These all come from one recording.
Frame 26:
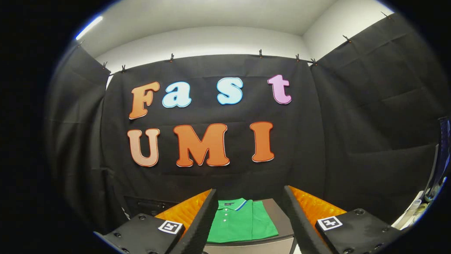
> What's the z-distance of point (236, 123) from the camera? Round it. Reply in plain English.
44 inches or so.
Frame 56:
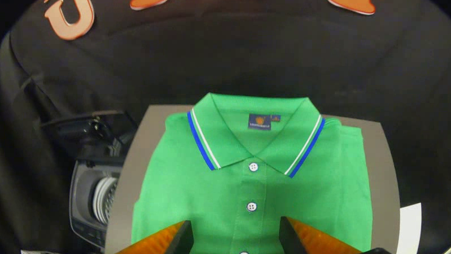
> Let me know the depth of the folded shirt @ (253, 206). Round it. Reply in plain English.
Depth: 7 inches.
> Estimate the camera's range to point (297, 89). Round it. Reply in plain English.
Maybe 29 inches.
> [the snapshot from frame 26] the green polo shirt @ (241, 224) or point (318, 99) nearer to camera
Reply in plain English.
It looks like the green polo shirt @ (241, 224) is nearer.
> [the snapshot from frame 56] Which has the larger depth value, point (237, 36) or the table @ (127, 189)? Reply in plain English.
Farther: point (237, 36)
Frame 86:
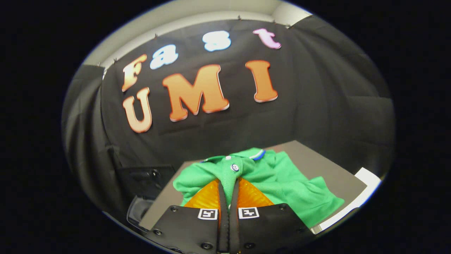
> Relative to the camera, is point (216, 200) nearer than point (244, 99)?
yes
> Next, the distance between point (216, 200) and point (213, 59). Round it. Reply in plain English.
33 inches
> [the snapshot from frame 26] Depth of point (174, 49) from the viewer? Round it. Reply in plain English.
It's 57 inches away.
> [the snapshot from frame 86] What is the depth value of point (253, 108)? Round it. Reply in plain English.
The camera is 28 inches from point (253, 108).
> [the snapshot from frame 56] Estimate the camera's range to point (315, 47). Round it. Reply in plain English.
About 21 inches from the camera.
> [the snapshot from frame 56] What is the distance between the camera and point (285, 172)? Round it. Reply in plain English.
Close to 8 inches.
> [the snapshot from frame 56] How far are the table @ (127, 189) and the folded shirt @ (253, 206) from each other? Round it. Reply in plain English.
Estimated: 7 inches.
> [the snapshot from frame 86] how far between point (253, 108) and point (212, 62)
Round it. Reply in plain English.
The distance is about 18 inches.
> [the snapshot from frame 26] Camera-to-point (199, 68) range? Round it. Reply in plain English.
Point (199, 68) sits about 50 inches away.
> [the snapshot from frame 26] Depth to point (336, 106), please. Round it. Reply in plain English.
About 41 inches.
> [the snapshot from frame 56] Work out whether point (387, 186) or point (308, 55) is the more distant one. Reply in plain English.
Point (308, 55) is further away.
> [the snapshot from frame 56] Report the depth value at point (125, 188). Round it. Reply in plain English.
Approximately 9 inches.
